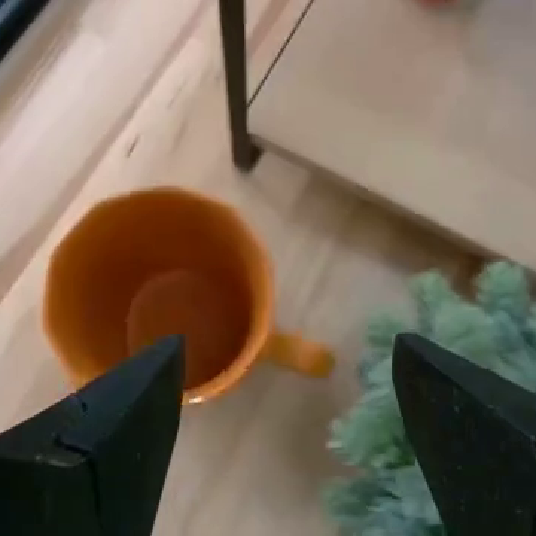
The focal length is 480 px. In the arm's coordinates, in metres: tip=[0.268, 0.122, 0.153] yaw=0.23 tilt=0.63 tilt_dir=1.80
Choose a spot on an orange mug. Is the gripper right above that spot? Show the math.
Orange mug: pixel (161, 270)
Going straight down, the gripper lands at: (271, 390)
Gap right in the picture ≈ -0.058 m
Gap up in the picture ≈ 0.060 m
Picture right, in the arm's axes = (cos(yaw), sin(yaw)) = (cos(0.23), sin(0.23)) = (0.974, 0.228)
Picture up, in the arm's axes = (-sin(yaw), cos(yaw)) = (-0.228, 0.974)
Move = gap right × picture right + gap up × picture up = -0.058 × (0.974, 0.228) + 0.060 × (-0.228, 0.974) = (-0.070, 0.045) m
New position = tip + move = (0.268, 0.122) + (-0.070, 0.045) = (0.198, 0.167) m
Length of the move = √((-0.070)² + 0.045²) = 0.083 m
Lined up (within 0.02 m)? 0.083 ≥ 0.02, so no
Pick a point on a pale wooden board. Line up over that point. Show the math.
Pale wooden board: pixel (518, 116)
Going straight down, the gripper lands at: (271, 390)
Gap right in the picture ≈ 0.136 m
Gap up in the picture ≈ 0.142 m
Picture right, in the arm's axes = (cos(yaw), sin(yaw)) = (cos(0.23), sin(0.23)) = (0.974, 0.228)
Picture up, in the arm's axes = (-sin(yaw), cos(yaw)) = (-0.228, 0.974)
Move = gap right × picture right + gap up × picture up = 0.136 × (0.974, 0.228) + 0.142 × (-0.228, 0.974) = (0.100, 0.169) m
New position = tip + move = (0.268, 0.122) + (0.100, 0.169) = (0.368, 0.291) m
Length of the move = √(0.100² + 0.169²) = 0.196 m
Lined up to begin with (within 0.02 m)? 0.196 ≥ 0.02, so no
